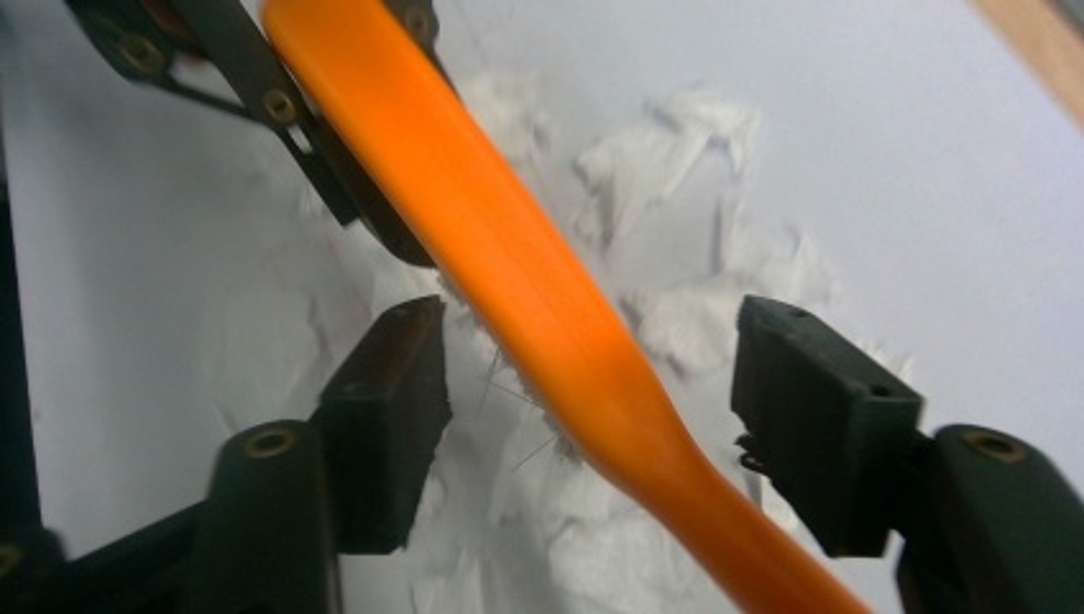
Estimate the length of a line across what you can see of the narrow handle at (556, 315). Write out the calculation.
Actual size ≈ 1.7 cm
Edges: (507, 355), (594, 285)
Size in pixels = √((594 - 507)² + (355 - 285)²) = 112 px
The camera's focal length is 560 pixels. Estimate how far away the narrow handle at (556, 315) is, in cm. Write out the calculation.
Depth = focal length × actual size / size in pixels = 560 × 1.7 / 112 = 8.5 cm
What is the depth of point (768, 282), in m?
0.24
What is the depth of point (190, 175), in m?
0.22
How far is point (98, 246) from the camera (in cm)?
20.7
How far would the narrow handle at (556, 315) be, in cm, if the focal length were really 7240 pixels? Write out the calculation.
Depth = focal length × actual size / size in pixels = 7240 × 1.7 / 112 = 109.9 cm
